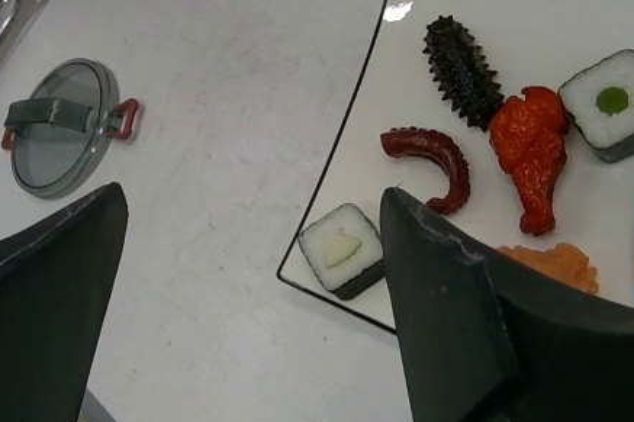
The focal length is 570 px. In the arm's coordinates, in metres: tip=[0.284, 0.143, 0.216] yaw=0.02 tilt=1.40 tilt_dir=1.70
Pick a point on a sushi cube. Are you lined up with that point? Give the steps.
Sushi cube: pixel (618, 102)
Where the gripper would land if lowered straight down: (471, 313)
Error right in the image ~ 0.092 m
Error up in the image ~ 0.083 m
Image right, in the arm's axes = (cos(yaw), sin(yaw)) = (cos(0.02), sin(0.02)) = (1.000, 0.020)
Image up, in the arm's axes = (-sin(yaw), cos(yaw)) = (-0.020, 1.000)
Move = error right * image right + error up * image up = 0.092 * (1.000, 0.020) + 0.083 * (-0.020, 1.000) = (0.090, 0.085) m
Goal = tip + move = (0.284, 0.143) + (0.090, 0.085) = (0.374, 0.228) m
Length of the move = sqrt(0.090**2 + 0.085**2) = 0.124 m
Lined up (within 0.02 m)? 0.124 >= 0.02, so no
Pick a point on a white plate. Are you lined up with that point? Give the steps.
White plate: pixel (541, 29)
Where the gripper would land if lowered straight down: (471, 313)
Error right in the image ~ 0.067 m
Error up in the image ~ 0.153 m
Image right, in the arm's axes = (cos(yaw), sin(yaw)) = (cos(0.02), sin(0.02)) = (1.000, 0.020)
Image up, in the arm's axes = (-sin(yaw), cos(yaw)) = (-0.020, 1.000)
Move = error right * image right + error up * image up = 0.067 * (1.000, 0.020) + 0.153 * (-0.020, 1.000) = (0.064, 0.154) m
Goal = tip + move = (0.284, 0.143) + (0.064, 0.154) = (0.348, 0.297) m
Length of the move = sqrt(0.064**2 + 0.154**2) = 0.167 m
Lined up (within 0.02 m)? 0.167 >= 0.02, so no
